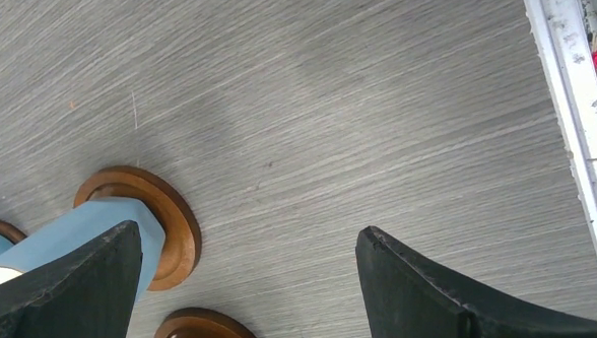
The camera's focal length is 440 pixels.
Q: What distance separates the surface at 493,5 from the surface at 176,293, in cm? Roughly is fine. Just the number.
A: 31
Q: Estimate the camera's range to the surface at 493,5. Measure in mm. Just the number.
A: 226
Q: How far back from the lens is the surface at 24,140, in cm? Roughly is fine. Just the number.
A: 34
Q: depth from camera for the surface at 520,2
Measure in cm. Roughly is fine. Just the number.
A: 22
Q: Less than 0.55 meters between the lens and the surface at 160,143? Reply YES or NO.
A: YES
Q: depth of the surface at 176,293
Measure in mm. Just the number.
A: 363
